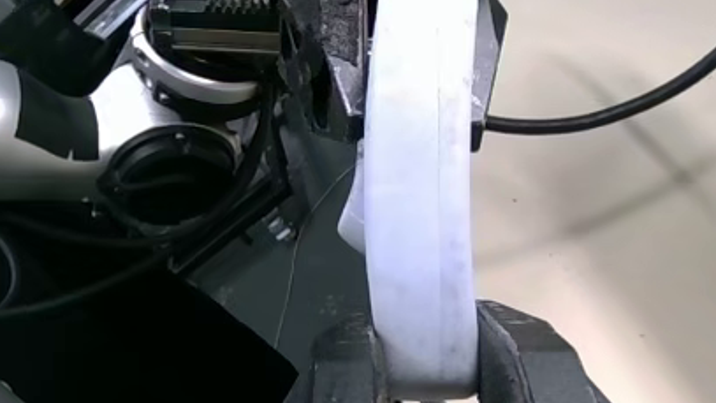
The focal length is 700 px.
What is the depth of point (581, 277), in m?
0.27
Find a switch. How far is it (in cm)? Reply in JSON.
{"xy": [421, 180], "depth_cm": 9.2}
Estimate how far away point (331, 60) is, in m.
0.14
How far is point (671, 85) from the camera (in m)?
0.27
